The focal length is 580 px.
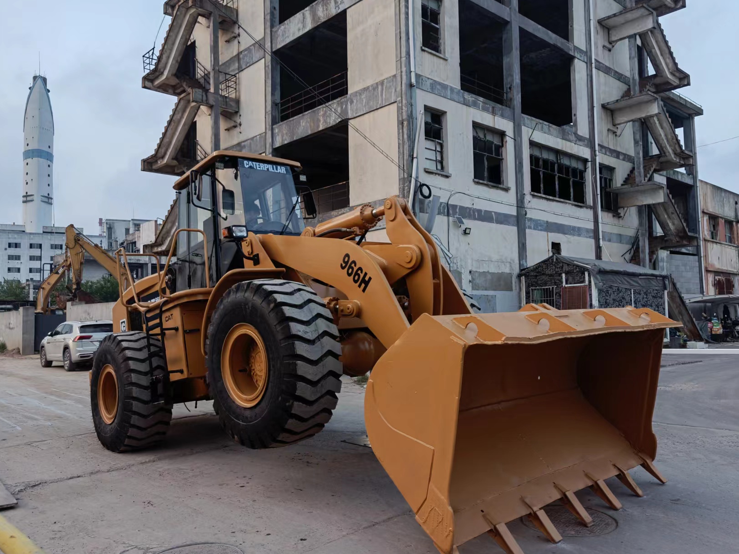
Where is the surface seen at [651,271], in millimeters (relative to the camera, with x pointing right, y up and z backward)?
(10110, 205, -21056)

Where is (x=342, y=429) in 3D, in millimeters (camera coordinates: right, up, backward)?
(-333, -1877, -7186)

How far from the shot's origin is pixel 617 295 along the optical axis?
19.4 metres

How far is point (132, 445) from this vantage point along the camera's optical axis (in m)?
6.02

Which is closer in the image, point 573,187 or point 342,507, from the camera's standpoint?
point 342,507

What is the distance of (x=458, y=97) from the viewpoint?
17.1 meters

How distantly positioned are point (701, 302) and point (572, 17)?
1347cm

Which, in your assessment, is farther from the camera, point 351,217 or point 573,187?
point 573,187

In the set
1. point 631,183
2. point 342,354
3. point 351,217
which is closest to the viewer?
point 342,354

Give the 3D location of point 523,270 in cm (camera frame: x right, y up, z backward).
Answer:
(497, 21, -1889)

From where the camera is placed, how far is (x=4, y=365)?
19.9 meters

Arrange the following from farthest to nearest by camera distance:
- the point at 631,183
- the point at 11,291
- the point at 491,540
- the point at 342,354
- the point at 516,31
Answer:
the point at 11,291 → the point at 631,183 → the point at 516,31 → the point at 342,354 → the point at 491,540

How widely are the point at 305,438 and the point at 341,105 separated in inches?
579

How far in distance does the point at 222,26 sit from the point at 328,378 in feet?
70.1

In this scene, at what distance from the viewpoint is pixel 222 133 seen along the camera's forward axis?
22.4 meters

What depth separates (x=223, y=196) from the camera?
5.87 m

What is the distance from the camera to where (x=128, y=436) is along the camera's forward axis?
594cm

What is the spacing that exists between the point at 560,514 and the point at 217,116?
20.1 m

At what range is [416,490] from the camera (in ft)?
10.9

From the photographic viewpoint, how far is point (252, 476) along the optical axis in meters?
5.21

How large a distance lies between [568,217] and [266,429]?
62.8ft

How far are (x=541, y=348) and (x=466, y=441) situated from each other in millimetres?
1139

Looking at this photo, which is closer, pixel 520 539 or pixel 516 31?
pixel 520 539
